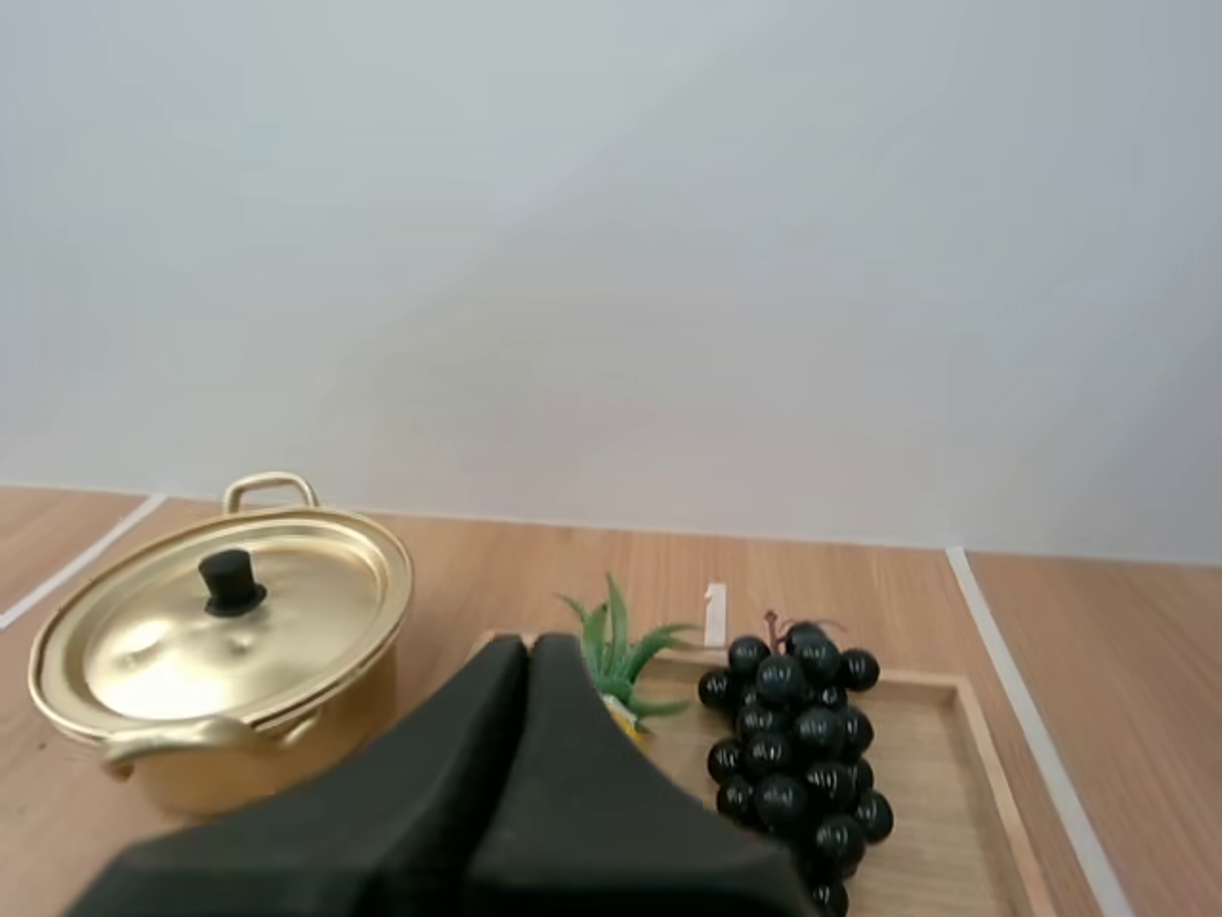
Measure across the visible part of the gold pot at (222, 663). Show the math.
Physical size: about 16.4 cm
Opposite edges: (99, 749), (401, 544)
Size in the image = sqrt((401 - 99)^2 + (749 - 544)^2) = 365 px
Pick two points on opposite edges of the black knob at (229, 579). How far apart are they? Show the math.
Physical size: about 3.0 cm
Opposite edges: (221, 553), (240, 613)
Size in the image = sqrt((240 - 221)^2 + (613 - 553)^2) = 63 px
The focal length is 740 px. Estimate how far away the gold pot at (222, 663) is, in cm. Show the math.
Distance from the camera = focal length * physical size / size in the image = 740 * 16.4 / 365 = 33.2 cm
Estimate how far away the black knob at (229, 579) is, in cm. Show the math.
Distance from the camera = focal length * physical size / size in the image = 740 * 3.0 / 63 = 35.2 cm
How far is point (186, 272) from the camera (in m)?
0.492
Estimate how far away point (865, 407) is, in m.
0.472
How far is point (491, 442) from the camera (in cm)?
52.6
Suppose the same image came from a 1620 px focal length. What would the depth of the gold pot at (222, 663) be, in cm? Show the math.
Distance from the camera = focal length * physical size / size in the image = 1620 * 16.4 / 365 = 72.8 cm
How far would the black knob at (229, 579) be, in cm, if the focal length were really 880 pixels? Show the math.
Distance from the camera = focal length * physical size / size in the image = 880 * 3.0 / 63 = 41.9 cm
